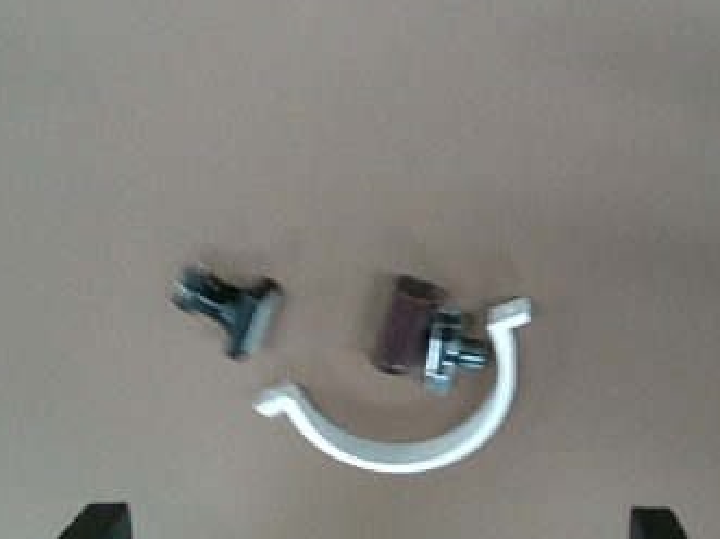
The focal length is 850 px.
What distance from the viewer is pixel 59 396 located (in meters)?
0.636

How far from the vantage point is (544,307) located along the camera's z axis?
55.9 centimetres

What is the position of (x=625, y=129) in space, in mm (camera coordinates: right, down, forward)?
(163, -86, 504)

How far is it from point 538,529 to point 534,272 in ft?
0.696

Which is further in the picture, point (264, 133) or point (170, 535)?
point (170, 535)

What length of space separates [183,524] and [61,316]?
0.191 m

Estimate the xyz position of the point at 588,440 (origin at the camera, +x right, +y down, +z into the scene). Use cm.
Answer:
(16.4, 12.2, 59.7)

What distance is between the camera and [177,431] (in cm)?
63.5

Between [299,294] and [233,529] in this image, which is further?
[233,529]

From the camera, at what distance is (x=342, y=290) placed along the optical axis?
1.878ft

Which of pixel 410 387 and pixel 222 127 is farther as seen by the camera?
pixel 410 387

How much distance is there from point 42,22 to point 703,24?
1.303 feet

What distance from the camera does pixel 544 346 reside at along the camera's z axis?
571 millimetres

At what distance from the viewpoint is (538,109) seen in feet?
1.661

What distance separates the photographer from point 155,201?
1.846 feet

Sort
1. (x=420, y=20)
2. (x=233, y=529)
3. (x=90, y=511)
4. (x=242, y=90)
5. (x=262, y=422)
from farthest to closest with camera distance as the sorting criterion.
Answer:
1. (x=233, y=529)
2. (x=262, y=422)
3. (x=242, y=90)
4. (x=420, y=20)
5. (x=90, y=511)

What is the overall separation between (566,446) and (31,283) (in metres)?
0.392

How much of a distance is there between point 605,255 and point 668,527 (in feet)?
1.359

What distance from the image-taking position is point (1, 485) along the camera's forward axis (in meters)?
0.675

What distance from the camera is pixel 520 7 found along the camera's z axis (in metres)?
0.483

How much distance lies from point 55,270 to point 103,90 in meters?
0.134

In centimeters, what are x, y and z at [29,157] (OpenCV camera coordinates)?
(-21.3, -7.3, 56.2)

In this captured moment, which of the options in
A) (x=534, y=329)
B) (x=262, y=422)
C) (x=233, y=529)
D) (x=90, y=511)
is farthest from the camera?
(x=233, y=529)
